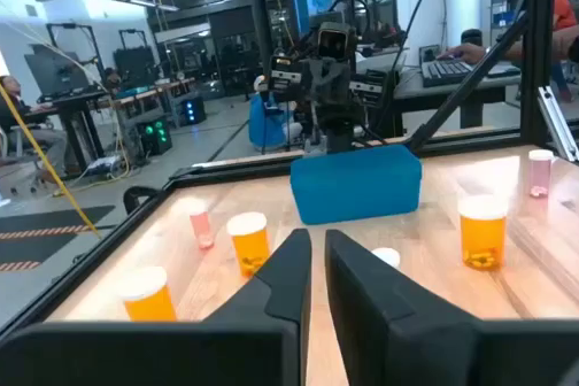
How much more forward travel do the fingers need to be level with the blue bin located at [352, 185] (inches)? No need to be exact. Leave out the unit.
15

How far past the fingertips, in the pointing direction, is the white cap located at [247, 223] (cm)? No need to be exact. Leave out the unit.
29

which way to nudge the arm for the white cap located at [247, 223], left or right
left

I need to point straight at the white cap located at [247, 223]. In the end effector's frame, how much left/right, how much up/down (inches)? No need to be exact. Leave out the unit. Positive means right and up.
(-2, -5)

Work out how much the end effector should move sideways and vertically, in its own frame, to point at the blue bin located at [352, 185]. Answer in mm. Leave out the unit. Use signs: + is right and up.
(80, -121)

